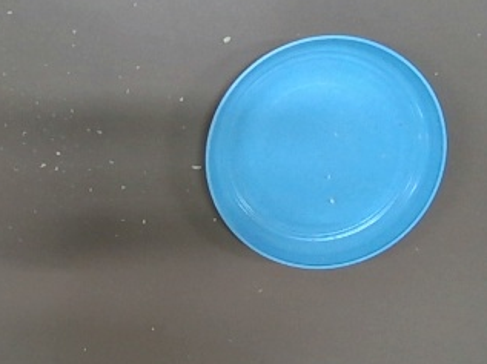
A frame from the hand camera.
Would a finger opening of 10 cm be wide enough for the blue plate near 326,149? True or false?
Answer:
false
In which direction, left or right, would the blue plate near 326,149 need to slide to be horizontally centred in this wrist-camera image?
Answer:
left
